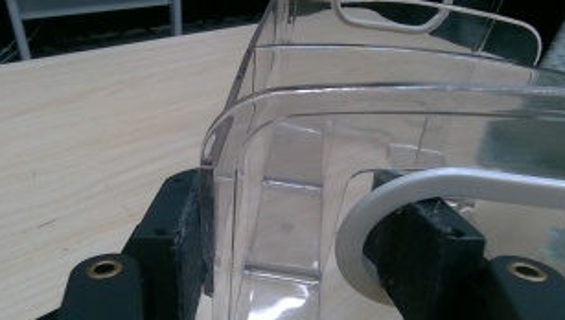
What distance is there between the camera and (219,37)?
0.519 metres

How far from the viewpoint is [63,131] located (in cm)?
30.9

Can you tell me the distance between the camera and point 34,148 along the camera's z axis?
0.289 meters

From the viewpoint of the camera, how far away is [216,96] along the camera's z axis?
15.17 inches

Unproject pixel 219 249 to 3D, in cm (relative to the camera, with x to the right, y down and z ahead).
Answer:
(-1.5, 2.1, 9.4)

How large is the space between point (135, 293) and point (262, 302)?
152 millimetres

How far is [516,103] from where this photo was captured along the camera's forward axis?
0.082 meters

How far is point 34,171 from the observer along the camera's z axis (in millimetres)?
266

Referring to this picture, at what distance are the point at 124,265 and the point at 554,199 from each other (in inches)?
3.23

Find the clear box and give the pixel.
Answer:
(378, 91)

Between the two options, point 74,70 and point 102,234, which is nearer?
point 102,234

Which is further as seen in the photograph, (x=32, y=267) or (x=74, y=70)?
(x=74, y=70)

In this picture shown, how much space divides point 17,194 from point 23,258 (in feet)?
0.196

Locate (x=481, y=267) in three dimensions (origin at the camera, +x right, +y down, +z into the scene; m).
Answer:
(0.034, 0.019, 0.071)

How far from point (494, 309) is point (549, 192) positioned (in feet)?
0.097

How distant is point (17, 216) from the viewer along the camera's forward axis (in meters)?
0.232

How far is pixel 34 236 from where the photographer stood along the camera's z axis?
0.220 m
